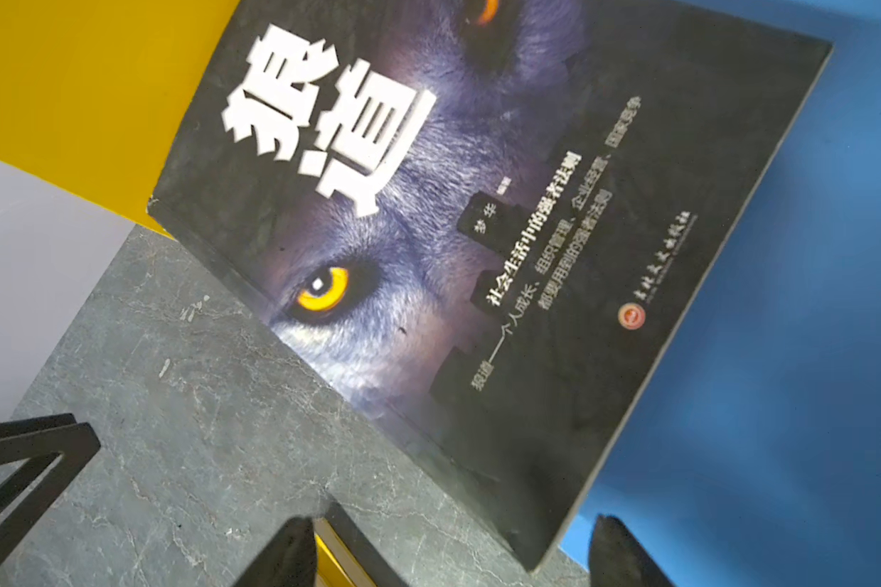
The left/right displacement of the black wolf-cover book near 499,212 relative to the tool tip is 1.7 cm right.
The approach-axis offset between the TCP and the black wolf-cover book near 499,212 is 7.5 cm.
